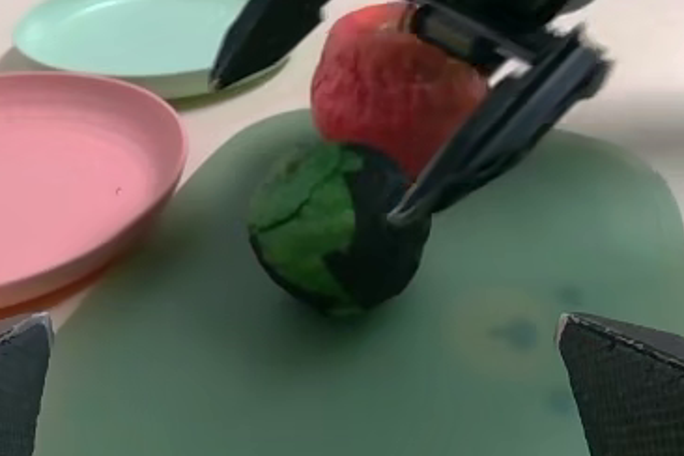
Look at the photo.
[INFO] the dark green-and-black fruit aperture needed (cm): 4.9
